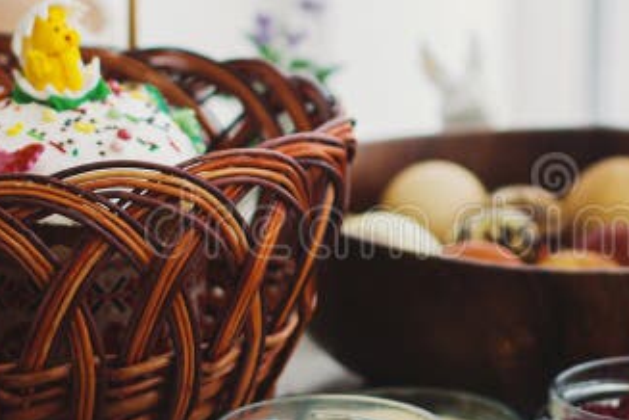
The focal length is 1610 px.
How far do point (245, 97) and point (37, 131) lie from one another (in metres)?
0.19

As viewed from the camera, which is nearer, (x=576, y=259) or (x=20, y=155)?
(x=20, y=155)

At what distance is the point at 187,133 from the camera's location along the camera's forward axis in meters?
0.90

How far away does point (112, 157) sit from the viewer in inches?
31.3

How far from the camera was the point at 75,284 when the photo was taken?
70 centimetres

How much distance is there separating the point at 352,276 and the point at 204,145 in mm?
121

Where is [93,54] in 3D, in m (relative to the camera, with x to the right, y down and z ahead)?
(-0.13, -0.09, 0.96)

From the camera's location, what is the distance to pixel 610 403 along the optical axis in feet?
2.70

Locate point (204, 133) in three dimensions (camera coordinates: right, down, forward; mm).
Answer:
(-66, -46, 977)

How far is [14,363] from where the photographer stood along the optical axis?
0.72 m

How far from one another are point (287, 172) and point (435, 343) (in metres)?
0.23

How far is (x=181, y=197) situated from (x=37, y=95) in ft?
0.48

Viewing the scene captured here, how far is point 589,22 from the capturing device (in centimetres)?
251

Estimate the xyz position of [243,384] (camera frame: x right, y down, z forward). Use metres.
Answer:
(-0.03, 0.08, 0.79)

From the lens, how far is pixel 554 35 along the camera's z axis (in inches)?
97.6

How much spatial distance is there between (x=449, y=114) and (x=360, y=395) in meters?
0.55

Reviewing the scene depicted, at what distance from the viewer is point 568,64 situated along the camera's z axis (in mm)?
2498

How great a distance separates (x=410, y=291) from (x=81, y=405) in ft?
0.90

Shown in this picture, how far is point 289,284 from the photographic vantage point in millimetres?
814

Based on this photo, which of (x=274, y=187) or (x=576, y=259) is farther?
(x=576, y=259)
